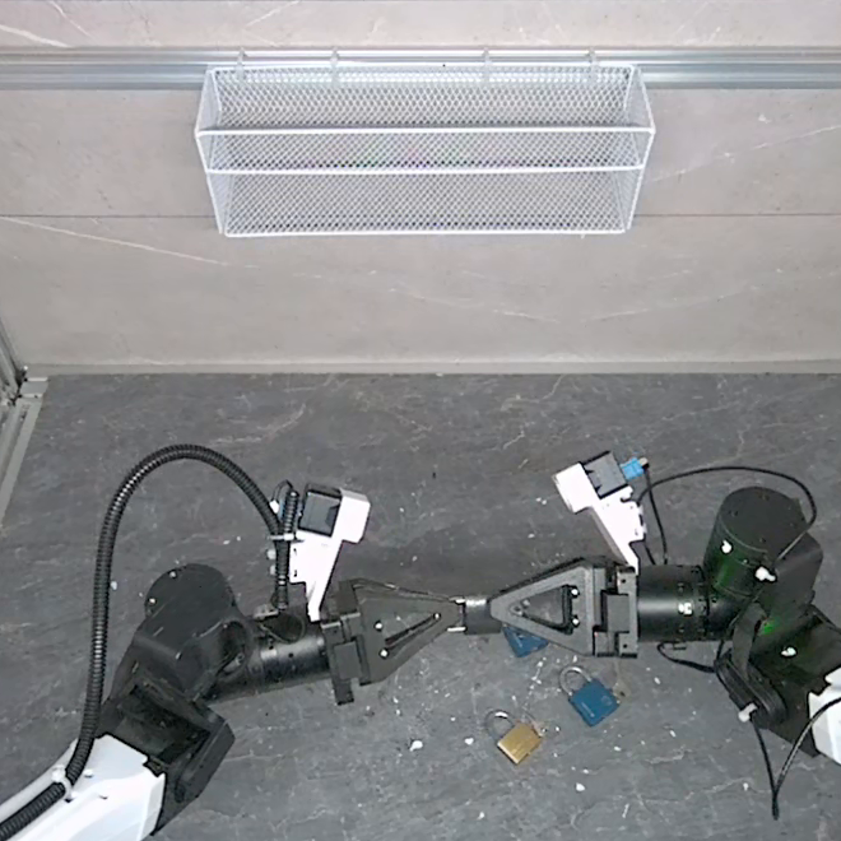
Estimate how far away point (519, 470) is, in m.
1.133
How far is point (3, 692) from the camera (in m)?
0.958
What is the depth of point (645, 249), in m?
1.125
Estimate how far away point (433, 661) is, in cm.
96.4
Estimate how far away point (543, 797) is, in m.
0.878
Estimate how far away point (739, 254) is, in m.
1.132
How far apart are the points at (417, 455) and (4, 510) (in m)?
0.496
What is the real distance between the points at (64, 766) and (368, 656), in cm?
21.2
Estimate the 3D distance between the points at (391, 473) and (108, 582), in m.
0.563
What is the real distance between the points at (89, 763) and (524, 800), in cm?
45.3
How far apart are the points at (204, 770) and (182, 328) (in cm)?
72.8
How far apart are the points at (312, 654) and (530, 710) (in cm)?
35.9
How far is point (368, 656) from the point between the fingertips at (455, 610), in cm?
7.5
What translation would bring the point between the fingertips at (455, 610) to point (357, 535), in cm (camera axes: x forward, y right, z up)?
-4.0, -7.1, 6.0
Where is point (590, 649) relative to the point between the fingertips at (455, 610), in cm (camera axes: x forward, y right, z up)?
-3.3, 9.5, -2.2
